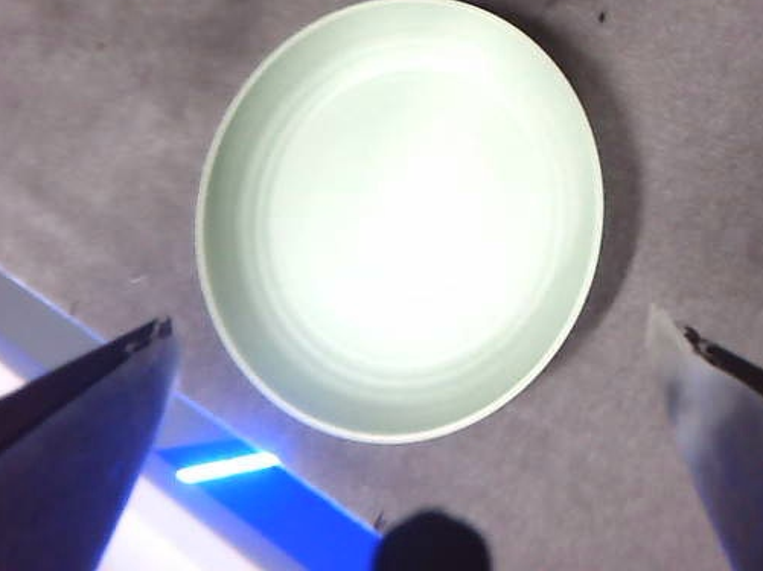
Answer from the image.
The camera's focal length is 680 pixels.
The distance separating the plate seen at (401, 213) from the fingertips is nineteen centimetres.
